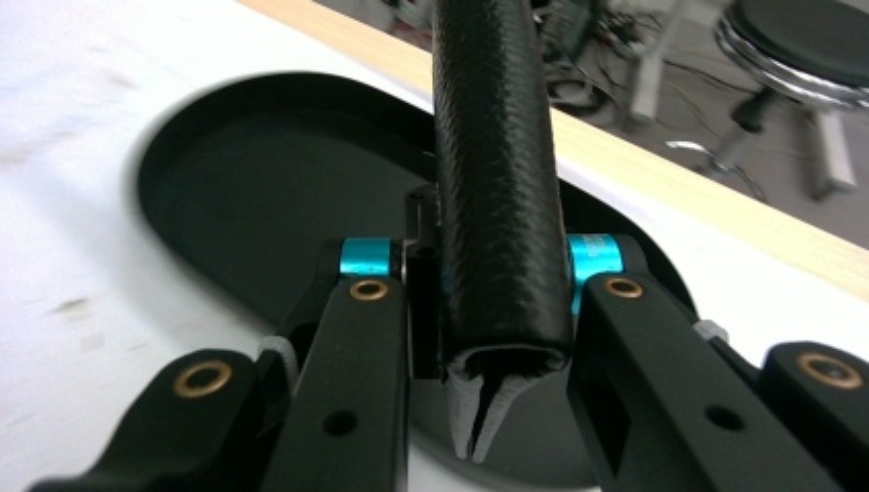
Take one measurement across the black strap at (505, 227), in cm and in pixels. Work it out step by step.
Actual span ≈ 2.2 cm
Edge pixels: (442, 231), (562, 225)
Span in the image = √((562 − 442)² + (231 − 225)²) = 120 px
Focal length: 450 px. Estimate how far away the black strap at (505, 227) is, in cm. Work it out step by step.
Depth = focal length × actual span / span in the image = 450 × 2.2 / 120 = 8.3 cm
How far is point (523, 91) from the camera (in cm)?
8.9
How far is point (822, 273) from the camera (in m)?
0.27
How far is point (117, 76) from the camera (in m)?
0.31
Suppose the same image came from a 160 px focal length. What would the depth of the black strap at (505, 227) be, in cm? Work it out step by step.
Depth = focal length × actual span / span in the image = 160 × 2.2 / 120 = 2.9 cm
